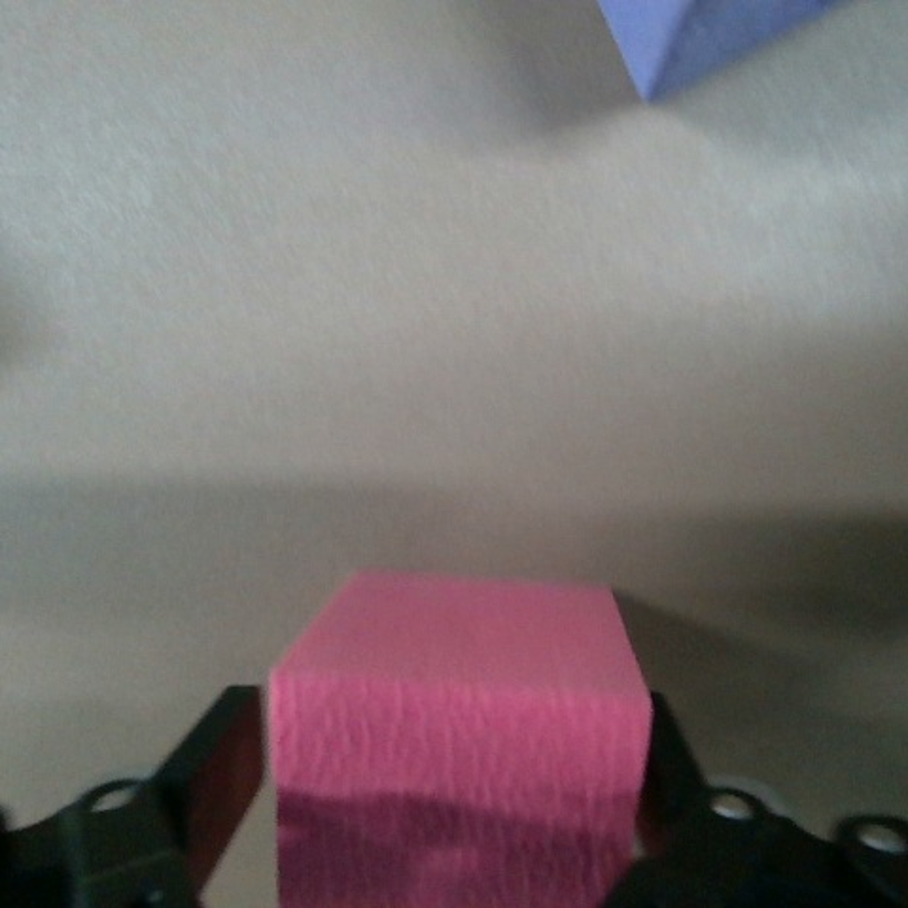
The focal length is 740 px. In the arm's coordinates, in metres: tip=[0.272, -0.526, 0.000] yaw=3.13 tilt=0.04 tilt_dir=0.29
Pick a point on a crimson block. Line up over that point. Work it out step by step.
Crimson block: at (456, 748)
Going straight down, the gripper lands at: (444, 739)
Gap right in the picture ≈ 0.008 m
Gap up in the picture ≈ 0.024 m
Picture right, in the arm's axes = (cos(yaw), sin(yaw)) = (cos(3.13), sin(3.13)) = (-1.000, 0.012)
Picture up, in the arm's axes = (-sin(yaw), cos(yaw)) = (-0.012, -1.000)
Move = gap right × picture right + gap up × picture up = 0.008 × (-1.000, 0.012) + 0.024 × (-0.012, -1.000) = (-0.008, -0.024) m
Goal = tip + move = (0.272, -0.526) + (-0.008, -0.024) = (0.264, -0.550) m
Length of the move = √((-0.008)² + (-0.024)²) = 0.025 m
Lined up already (within 0.02 m)? 0.025 ≥ 0.02, so no
